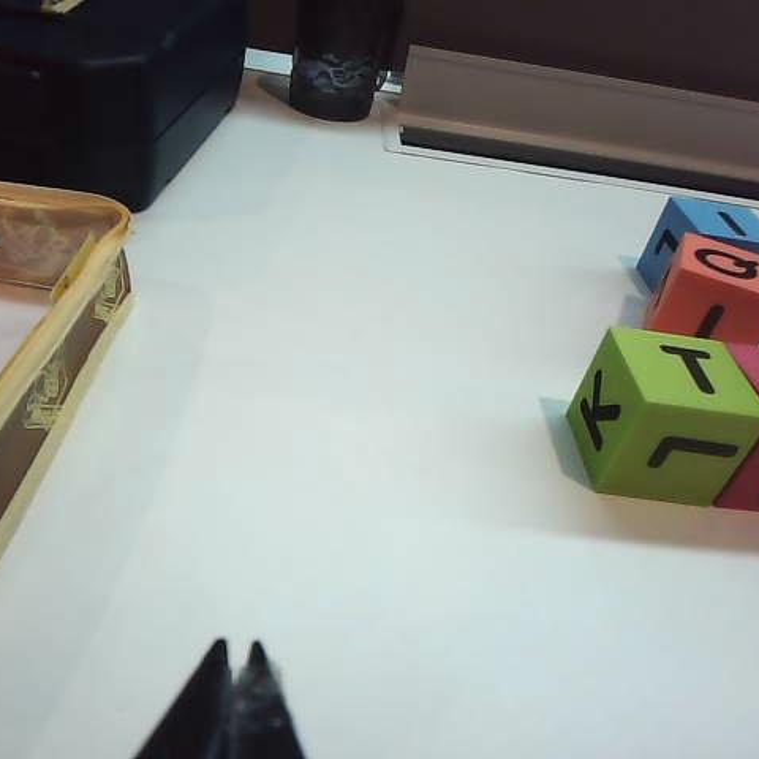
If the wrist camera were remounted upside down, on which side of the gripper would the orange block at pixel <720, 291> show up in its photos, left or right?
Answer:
left
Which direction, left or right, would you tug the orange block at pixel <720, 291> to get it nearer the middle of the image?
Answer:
left
